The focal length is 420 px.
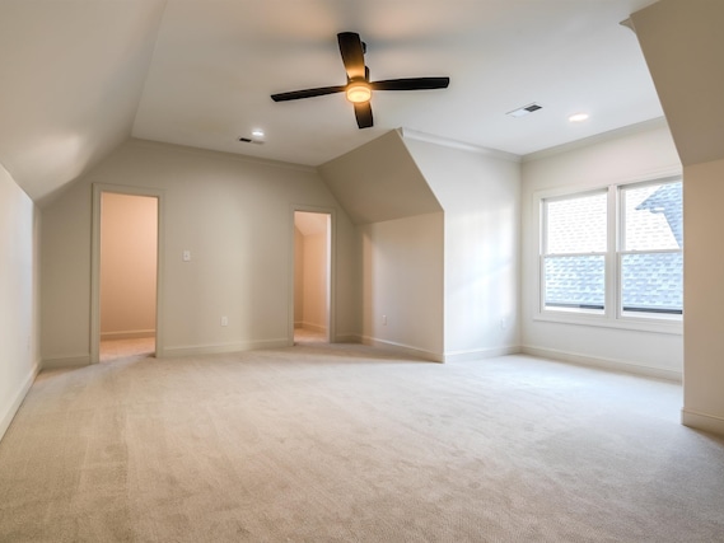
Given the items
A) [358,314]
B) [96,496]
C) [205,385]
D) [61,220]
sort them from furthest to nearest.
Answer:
[358,314]
[61,220]
[205,385]
[96,496]

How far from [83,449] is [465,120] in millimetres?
4157

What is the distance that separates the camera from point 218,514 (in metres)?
1.80

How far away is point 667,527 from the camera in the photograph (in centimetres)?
178

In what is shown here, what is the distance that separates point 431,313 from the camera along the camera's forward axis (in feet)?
17.1

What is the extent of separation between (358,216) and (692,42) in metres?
4.41

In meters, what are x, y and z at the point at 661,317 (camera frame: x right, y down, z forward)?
(3.07, 0.47, 4.40)

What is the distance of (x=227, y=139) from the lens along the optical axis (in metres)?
4.82

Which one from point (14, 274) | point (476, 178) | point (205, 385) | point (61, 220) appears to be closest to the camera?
point (14, 274)

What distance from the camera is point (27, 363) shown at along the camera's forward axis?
3.60 metres

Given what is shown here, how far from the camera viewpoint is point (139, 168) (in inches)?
193

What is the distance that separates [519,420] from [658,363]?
2329 mm

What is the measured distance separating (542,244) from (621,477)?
375 cm

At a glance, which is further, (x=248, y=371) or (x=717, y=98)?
(x=248, y=371)

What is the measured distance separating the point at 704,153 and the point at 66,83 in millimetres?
3943

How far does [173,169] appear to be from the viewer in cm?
510

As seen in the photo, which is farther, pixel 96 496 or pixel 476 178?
pixel 476 178

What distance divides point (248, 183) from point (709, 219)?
4.80 meters

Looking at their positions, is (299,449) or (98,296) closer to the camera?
(299,449)

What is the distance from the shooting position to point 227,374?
4235 mm

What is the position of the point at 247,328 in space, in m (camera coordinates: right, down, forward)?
(-1.54, 0.77, 5.58)

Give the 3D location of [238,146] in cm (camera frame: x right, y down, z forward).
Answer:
(-152, -153, 513)

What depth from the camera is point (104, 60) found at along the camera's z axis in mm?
2316
